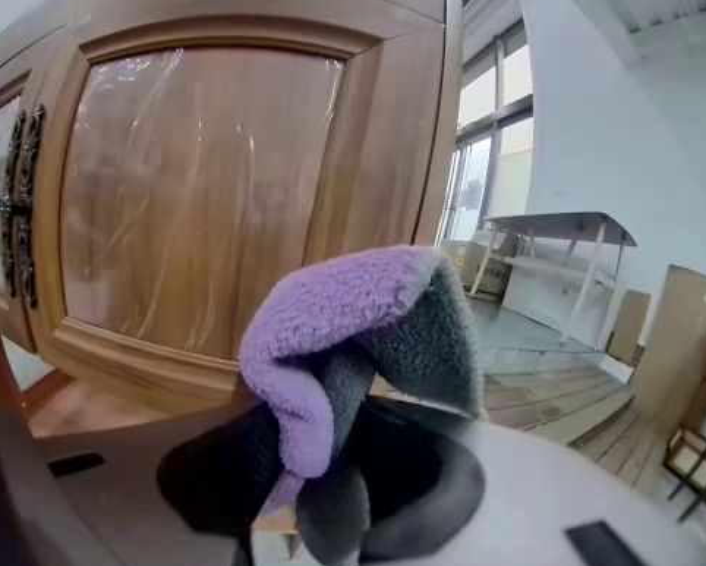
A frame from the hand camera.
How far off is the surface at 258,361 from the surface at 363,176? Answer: About 3.6 inches.
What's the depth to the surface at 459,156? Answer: Around 135.1 inches.
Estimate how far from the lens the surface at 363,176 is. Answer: It's roughly 3.9 inches from the lens.
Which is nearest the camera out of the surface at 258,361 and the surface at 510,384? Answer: The surface at 258,361 is closest.
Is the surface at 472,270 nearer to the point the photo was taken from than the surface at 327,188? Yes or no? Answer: No.
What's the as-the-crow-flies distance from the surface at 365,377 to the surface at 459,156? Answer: Close to 175.0 inches.
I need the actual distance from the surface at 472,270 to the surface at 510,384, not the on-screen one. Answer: About 55.6 inches.
